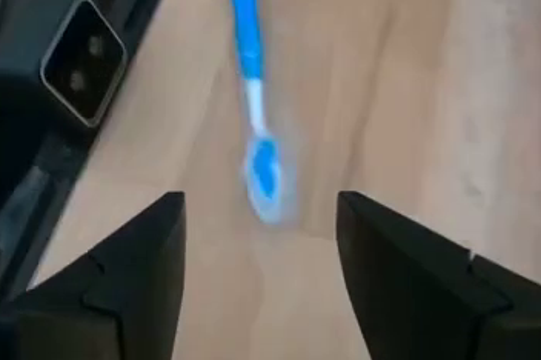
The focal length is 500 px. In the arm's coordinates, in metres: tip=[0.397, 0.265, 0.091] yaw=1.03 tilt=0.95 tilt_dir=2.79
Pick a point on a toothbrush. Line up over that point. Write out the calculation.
Toothbrush: at (263, 168)
Going straight down, the gripper lands at: (300, 294)
Error right in the picture ≈ -0.009 m
Error up in the picture ≈ 0.047 m
Picture right, in the arm's axes = (cos(yaw), sin(yaw)) = (cos(1.03), sin(1.03)) = (0.515, 0.857)
Picture up, in the arm's axes = (-sin(yaw), cos(yaw)) = (-0.857, 0.515)
Move = error right * picture right + error up * picture up = -0.009 * (0.515, 0.857) + 0.047 * (-0.857, 0.515) = (-0.045, 0.016) m
New position = tip + move = (0.397, 0.265) + (-0.045, 0.016) = (0.352, 0.281) m
Distance to move = sqrt((-0.045)^2 + 0.016^2) = 0.048 m
Lined up already (within 0.02 m)? 0.048 >= 0.02, so no
